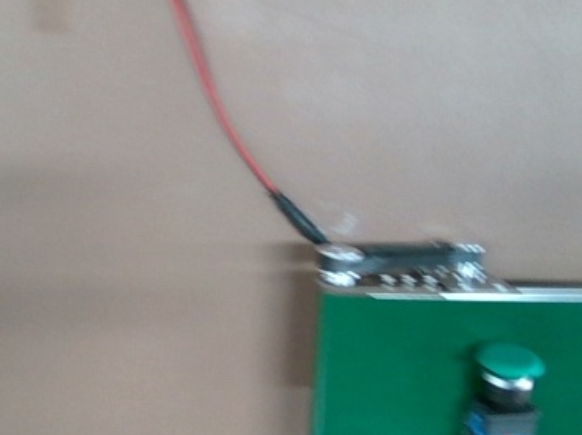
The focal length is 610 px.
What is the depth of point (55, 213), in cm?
44.6
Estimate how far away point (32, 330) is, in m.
0.463
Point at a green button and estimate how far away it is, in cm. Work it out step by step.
Pixel: (507, 360)
Edges: (478, 360), (541, 360)
Span in pixels = 541 - 478 = 63 px
Real span ≈ 4.4 cm
Distance = focal length × real span / span in pixels = 610 × 4.4 / 63 = 42.6 cm
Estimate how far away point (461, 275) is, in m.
0.431
